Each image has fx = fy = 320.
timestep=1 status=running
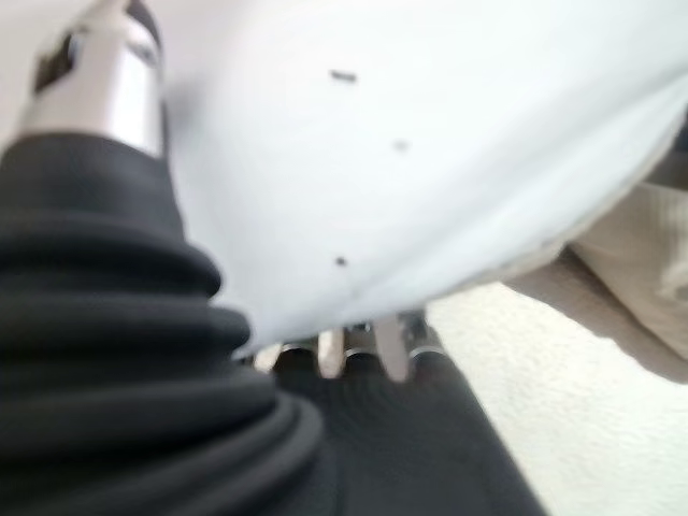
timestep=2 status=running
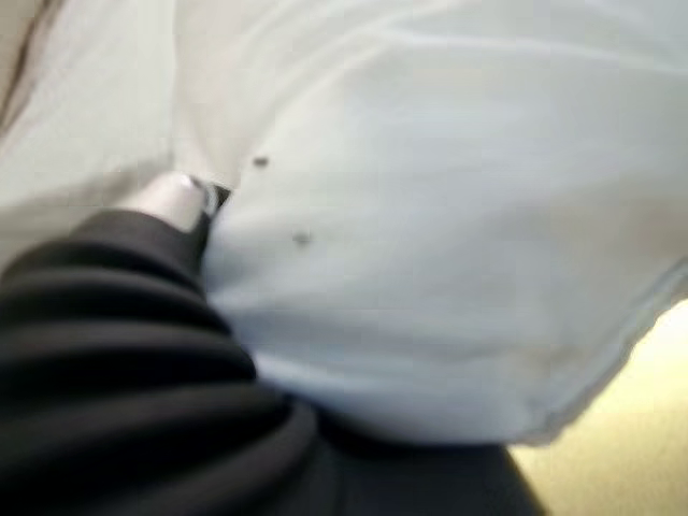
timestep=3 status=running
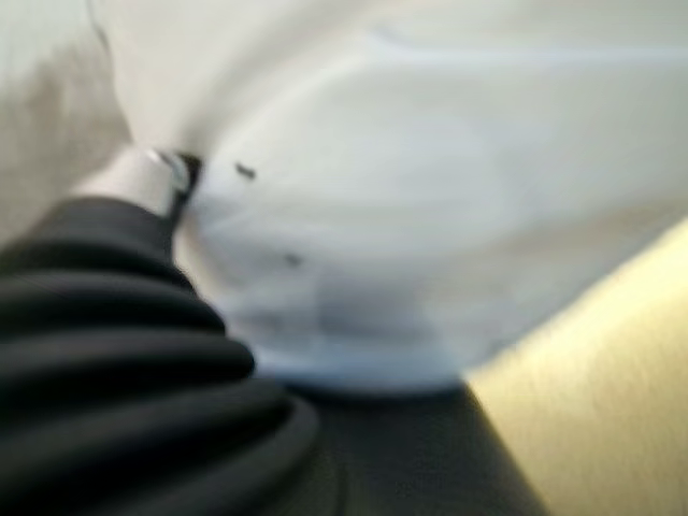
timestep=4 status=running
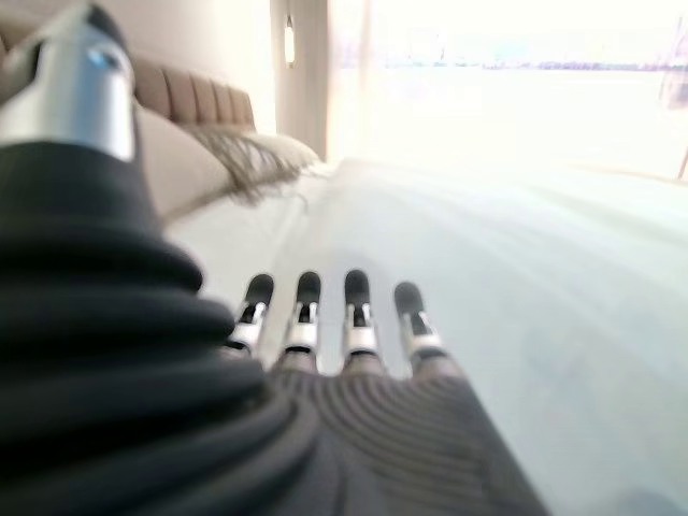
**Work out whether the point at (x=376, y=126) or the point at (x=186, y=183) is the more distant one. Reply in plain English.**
The point at (x=376, y=126), I'd say.

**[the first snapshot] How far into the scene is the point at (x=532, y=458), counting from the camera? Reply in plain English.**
It's roughly 32cm from the lens.

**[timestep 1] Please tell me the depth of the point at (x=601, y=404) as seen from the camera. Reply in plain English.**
About 33cm.

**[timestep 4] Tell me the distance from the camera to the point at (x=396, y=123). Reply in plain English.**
The point at (x=396, y=123) sits about 306cm away.

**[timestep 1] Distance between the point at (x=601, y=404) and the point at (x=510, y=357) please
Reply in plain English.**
11cm or so.

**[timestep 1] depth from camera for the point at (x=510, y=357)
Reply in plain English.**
The camera is 33cm from the point at (x=510, y=357).

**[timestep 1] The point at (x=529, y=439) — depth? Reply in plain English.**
Approximately 33cm.

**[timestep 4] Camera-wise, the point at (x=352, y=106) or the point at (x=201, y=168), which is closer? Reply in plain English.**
Looks like the point at (x=201, y=168).

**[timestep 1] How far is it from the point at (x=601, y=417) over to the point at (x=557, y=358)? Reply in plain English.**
Straight line: 8cm.

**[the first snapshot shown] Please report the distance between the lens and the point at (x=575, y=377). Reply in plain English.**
33cm from the camera.

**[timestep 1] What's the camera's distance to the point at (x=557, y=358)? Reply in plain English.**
The point at (x=557, y=358) sits about 33cm away.

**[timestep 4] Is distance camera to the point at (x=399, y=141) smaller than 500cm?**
yes

